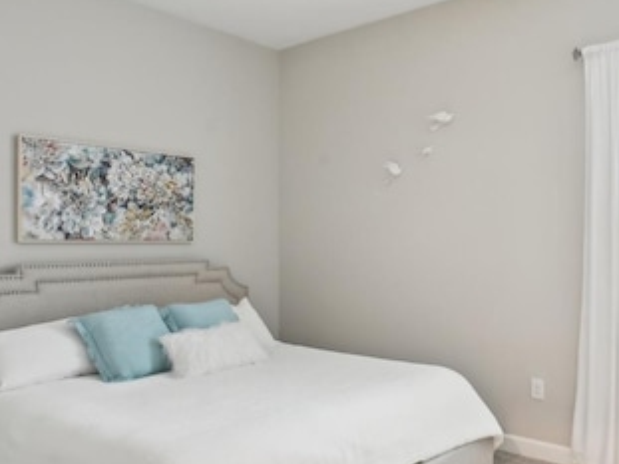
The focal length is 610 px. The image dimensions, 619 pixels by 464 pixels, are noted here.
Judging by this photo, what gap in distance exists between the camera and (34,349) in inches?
115

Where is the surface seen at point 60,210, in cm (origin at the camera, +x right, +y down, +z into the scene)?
(-139, -11, 354)

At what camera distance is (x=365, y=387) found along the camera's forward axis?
263 centimetres

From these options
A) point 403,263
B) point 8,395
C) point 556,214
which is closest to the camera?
point 8,395

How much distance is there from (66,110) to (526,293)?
111 inches

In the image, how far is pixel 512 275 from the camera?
3422 millimetres

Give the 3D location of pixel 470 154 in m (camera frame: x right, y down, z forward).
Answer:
(0.98, -0.46, 3.62)

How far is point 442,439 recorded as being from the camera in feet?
8.58

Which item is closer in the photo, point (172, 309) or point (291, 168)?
point (172, 309)

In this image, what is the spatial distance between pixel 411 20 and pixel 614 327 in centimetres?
228

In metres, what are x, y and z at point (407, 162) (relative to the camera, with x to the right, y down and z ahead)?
(0.65, -0.44, 3.95)

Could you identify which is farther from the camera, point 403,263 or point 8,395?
point 403,263

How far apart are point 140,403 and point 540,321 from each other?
7.08 feet

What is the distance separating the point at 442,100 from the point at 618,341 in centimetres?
175

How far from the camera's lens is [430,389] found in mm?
2724

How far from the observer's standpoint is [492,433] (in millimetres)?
2874

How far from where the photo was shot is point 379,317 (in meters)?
4.07

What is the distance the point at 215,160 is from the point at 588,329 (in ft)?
8.74

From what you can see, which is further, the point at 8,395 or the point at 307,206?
the point at 307,206

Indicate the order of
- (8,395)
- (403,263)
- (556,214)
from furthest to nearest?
(403,263)
(556,214)
(8,395)

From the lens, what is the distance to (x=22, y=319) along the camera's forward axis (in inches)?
129

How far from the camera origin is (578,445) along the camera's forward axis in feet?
10.0

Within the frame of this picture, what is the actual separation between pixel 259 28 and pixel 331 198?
1268mm
